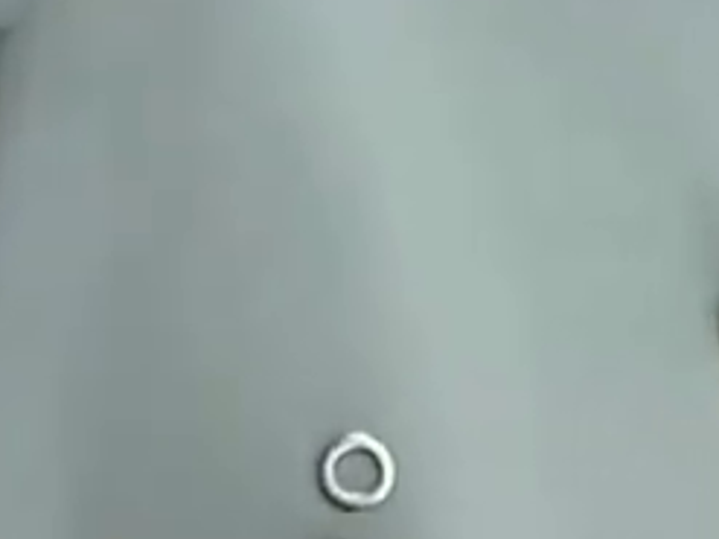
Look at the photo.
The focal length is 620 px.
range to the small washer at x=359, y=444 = 5.9 in
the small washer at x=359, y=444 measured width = 0.7 in
